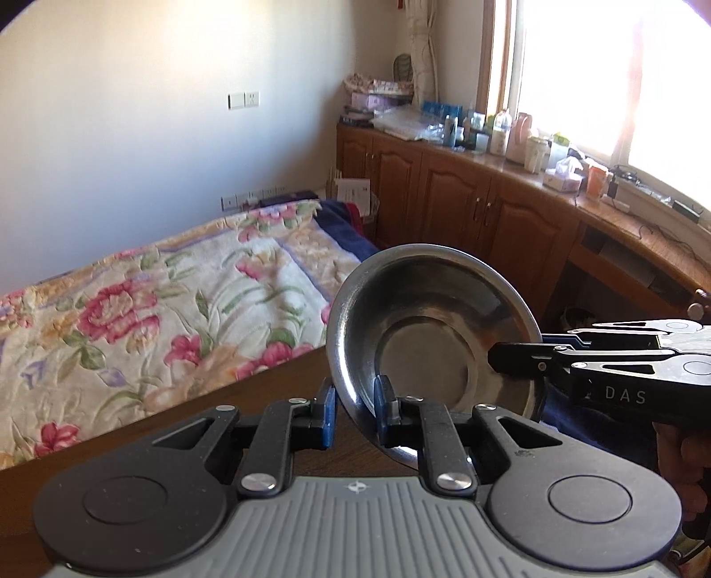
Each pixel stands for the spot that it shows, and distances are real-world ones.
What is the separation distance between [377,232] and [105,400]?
1.636 m

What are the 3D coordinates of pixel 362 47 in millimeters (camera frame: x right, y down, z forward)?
(27, -1628, 1586)

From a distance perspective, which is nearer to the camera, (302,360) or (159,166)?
(302,360)

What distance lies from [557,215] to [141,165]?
189.7 centimetres

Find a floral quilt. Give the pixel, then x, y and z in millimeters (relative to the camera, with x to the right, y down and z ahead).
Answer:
[178,303], at (-474, -17, 783)

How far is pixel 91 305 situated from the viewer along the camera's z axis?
2.410ft

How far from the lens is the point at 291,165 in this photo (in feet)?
6.071

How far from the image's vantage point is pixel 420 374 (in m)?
0.198

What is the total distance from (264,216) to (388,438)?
45.52 inches

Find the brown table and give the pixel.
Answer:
[267, 396]

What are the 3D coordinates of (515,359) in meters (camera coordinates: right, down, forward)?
(0.091, 0.029, 0.176)

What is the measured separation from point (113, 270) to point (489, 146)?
1620mm

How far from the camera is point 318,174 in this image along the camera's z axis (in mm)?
1988

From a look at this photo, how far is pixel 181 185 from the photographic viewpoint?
5.038ft

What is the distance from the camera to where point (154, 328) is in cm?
69.9

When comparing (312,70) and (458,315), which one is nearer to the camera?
(458,315)

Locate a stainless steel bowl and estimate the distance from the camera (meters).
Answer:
[427, 320], 0.212 meters

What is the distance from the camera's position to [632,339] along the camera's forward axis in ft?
0.484

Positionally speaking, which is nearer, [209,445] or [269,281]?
[209,445]

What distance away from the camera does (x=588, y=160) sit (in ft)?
3.329
